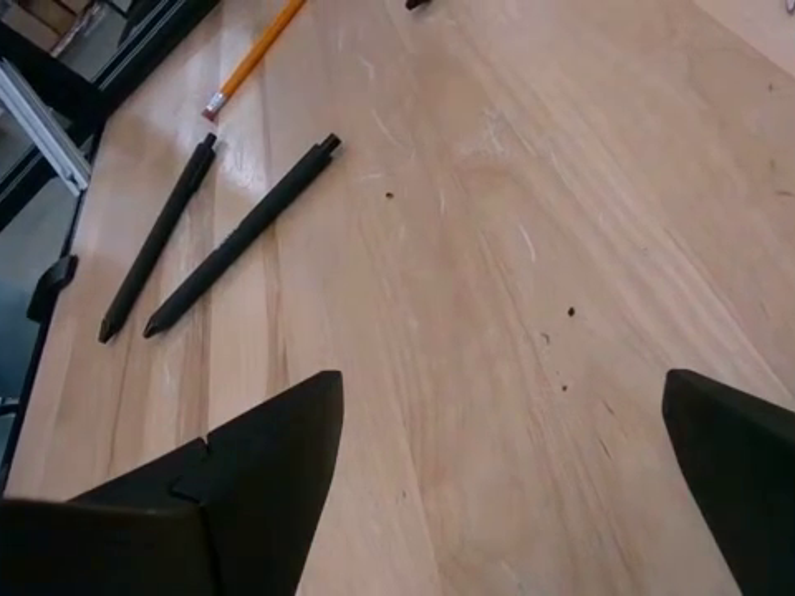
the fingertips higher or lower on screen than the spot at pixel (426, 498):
Higher
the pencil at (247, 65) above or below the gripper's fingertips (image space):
Above
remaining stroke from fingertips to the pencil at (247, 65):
308 mm
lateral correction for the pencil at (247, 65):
Left
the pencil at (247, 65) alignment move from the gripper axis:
153 mm left / 79 mm up
